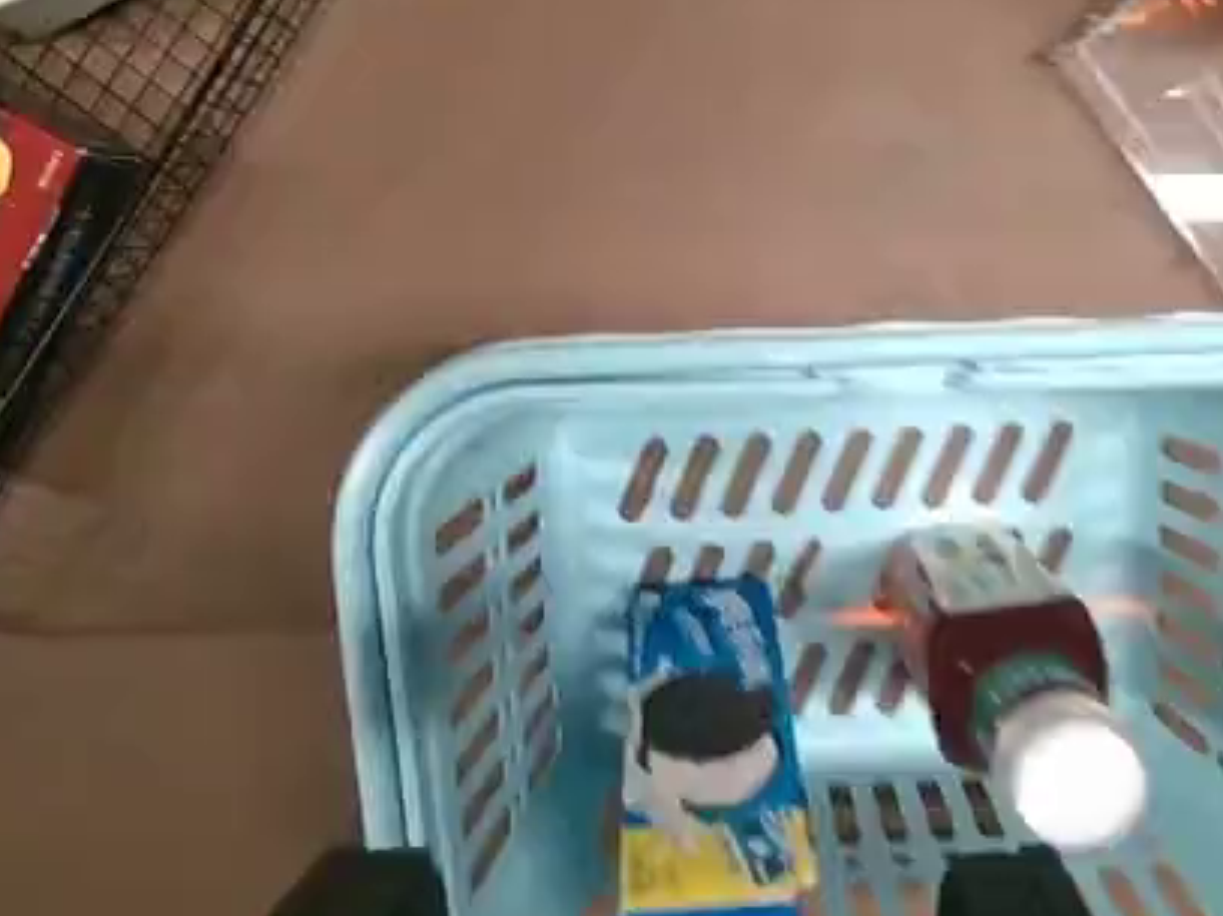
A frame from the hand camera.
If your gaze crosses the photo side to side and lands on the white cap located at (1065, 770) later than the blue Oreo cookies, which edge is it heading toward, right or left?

Right

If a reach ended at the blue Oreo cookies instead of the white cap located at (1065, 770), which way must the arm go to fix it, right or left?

Right

